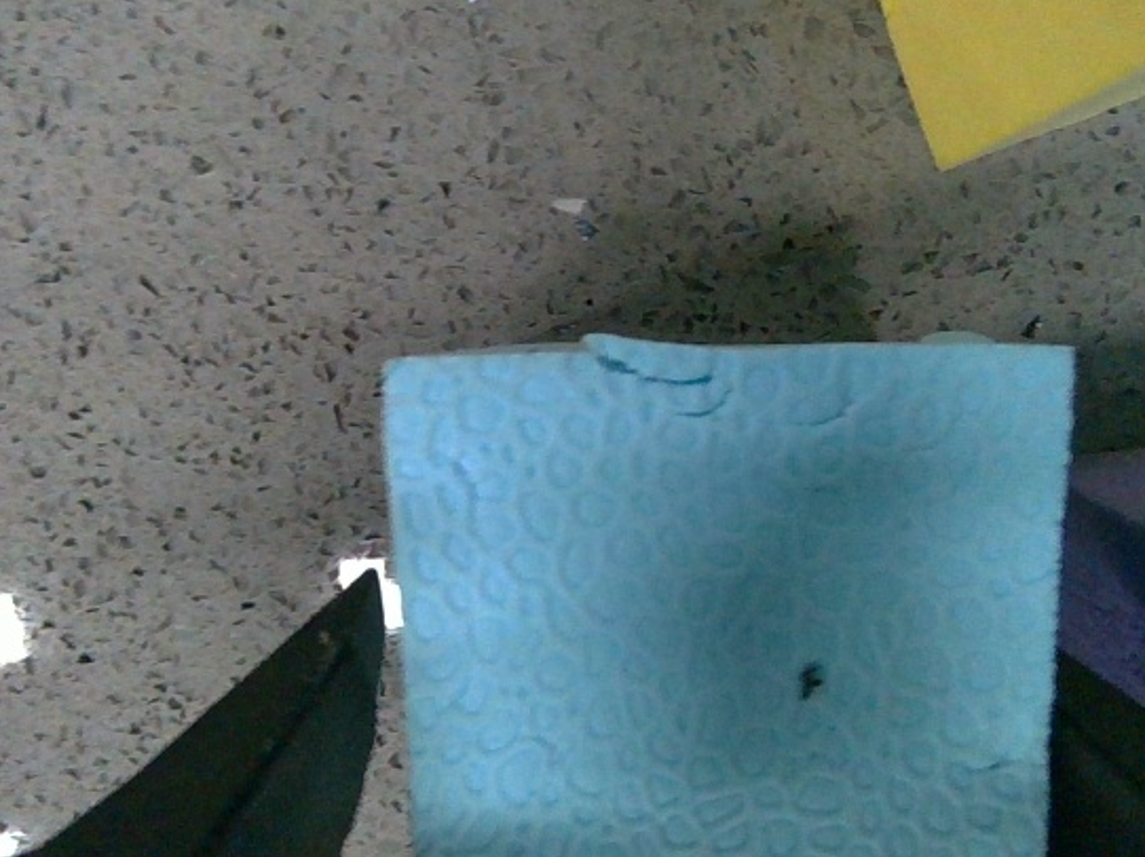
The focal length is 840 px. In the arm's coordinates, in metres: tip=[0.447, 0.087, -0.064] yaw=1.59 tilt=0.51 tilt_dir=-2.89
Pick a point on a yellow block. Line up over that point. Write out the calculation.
Yellow block: at (1042, 3)
Going straight down, the gripper lands at: (633, 591)
Error right in the image ~ 0.039 m
Error up in the image ~ 0.063 m
Image right, in the arm's axes = (cos(yaw), sin(yaw)) = (cos(1.59), sin(1.59)) = (-0.019, 1.000)
Image up, in the arm's axes = (-sin(yaw), cos(yaw)) = (-1.000, -0.019)
Move = error right * image right + error up * image up = 0.039 * (-0.019, 1.000) + 0.063 * (-1.000, -0.019) = (-0.064, 0.038) m
Goal = tip + move = (0.447, 0.087) + (-0.064, 0.038) = (0.383, 0.125) m
Length of the move = sqrt((-0.064)**2 + 0.038**2) = 0.074 m
Lined up before moving (within 0.02 m)? 0.074 >= 0.02, so no
